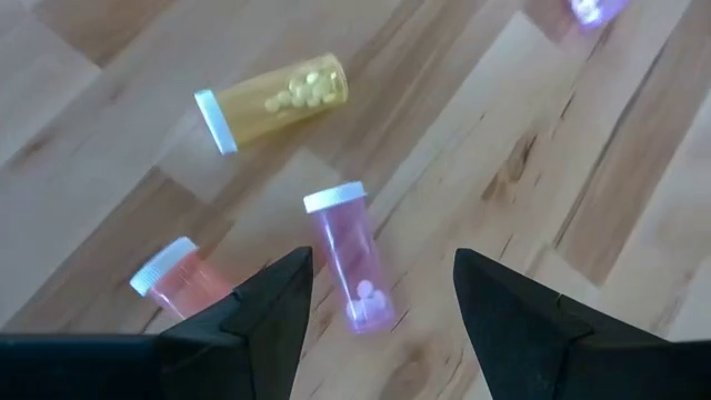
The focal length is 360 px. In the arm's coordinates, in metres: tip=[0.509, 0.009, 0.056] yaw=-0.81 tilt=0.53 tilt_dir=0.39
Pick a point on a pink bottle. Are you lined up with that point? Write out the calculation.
Pink bottle: at (354, 258)
Going straight down, the gripper lands at: (354, 262)
Error right in the picture ~ 0.000 m
Error up in the picture ~ 0.001 m
Picture right, in the arm's axes = (cos(yaw), sin(yaw)) = (cos(-0.81), sin(-0.81)) = (0.689, -0.724)
Picture up, in the arm's axes = (-sin(yaw), cos(yaw)) = (0.724, 0.689)
Move = error right * picture right + error up * picture up = 0.000 * (0.689, -0.724) + 0.001 * (0.724, 0.689) = (0.001, 0.001) m
New position = tip + move = (0.509, 0.009) + (0.001, 0.001) = (0.510, 0.010) m
Length of the move = sqrt(0.001**2 + 0.001**2) = 0.001 m
Lined up (within 0.02 m)? 0.001 < 0.02, so yes
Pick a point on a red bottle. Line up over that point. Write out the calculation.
Red bottle: at (178, 281)
Going straight down, the gripper lands at: (354, 262)
Error right in the picture ~ -0.077 m
Error up in the picture ~ -0.008 m
Picture right, in the arm's axes = (cos(yaw), sin(yaw)) = (cos(-0.81), sin(-0.81)) = (0.689, -0.724)
Picture up, in the arm's axes = (-sin(yaw), cos(yaw)) = (0.724, 0.689)
Move = error right * picture right + error up * picture up = -0.077 * (0.689, -0.724) + (-0.008) * (0.724, 0.689) = (-0.059, 0.050) m
New position = tip + move = (0.509, 0.009) + (-0.059, 0.050) = (0.450, 0.059) m
Length of the move = sqrt((-0.059)**2 + 0.050**2) = 0.077 m
Already lined up (within 0.02 m)? 0.077 >= 0.02, so no
